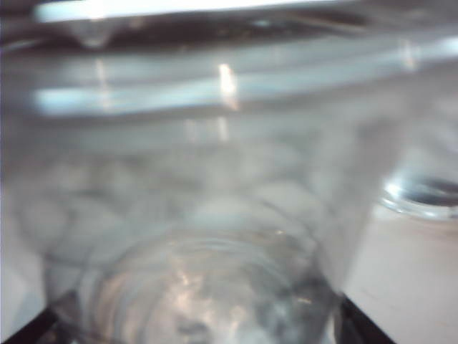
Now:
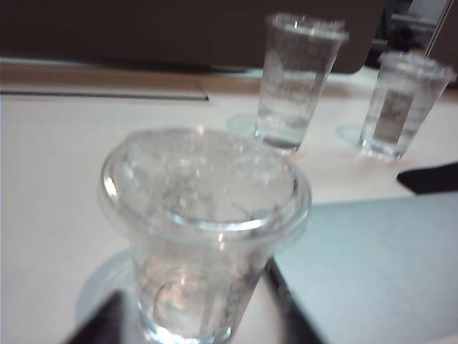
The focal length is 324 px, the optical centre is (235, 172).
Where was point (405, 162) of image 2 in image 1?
out of view
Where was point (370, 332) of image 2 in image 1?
out of view
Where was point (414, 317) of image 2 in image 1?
out of view
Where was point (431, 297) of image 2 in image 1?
out of view
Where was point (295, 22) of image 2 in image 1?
out of view
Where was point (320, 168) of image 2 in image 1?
out of view
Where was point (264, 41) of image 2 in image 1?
out of view
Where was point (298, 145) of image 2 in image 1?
out of view
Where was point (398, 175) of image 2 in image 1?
out of view
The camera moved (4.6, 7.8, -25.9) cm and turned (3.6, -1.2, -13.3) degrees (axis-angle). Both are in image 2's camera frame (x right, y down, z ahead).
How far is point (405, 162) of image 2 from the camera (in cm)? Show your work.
Same point in image 1: out of view, so can't triangulate
Depth by eye ≈ 46.8 cm
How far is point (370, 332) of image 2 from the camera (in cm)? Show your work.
Same point in image 1: out of view, so can't triangulate
Depth by eye ≈ 20.0 cm
